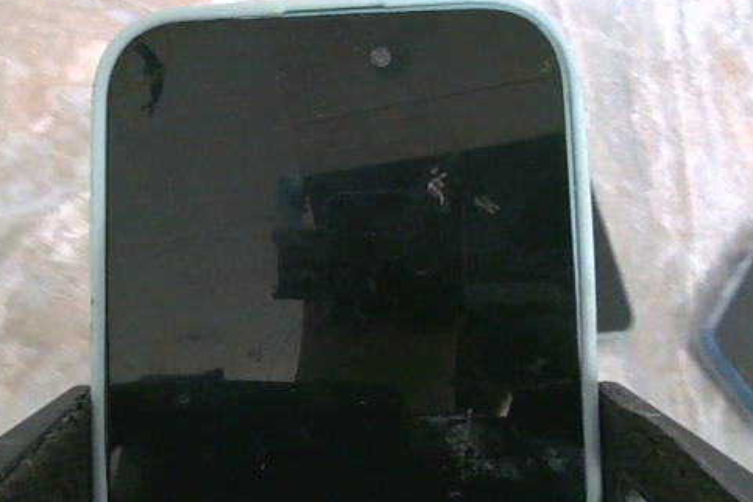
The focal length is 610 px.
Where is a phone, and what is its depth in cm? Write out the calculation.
Location: (346, 385)
Edge pixels: (94, 290), (593, 286)
Size in the image = √((593 − 94)² + (290 − 286)²) = 499 px
Physical size ≈ 7.3 cm
Distance = focal length × physical size / size in the image = 610 × 7.3 / 499 = 8.9 cm
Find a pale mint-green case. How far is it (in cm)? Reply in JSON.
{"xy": [429, 2], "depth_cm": 9.2}
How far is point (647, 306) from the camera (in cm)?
35.8
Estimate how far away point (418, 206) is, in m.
0.09
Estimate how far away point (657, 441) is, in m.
0.07
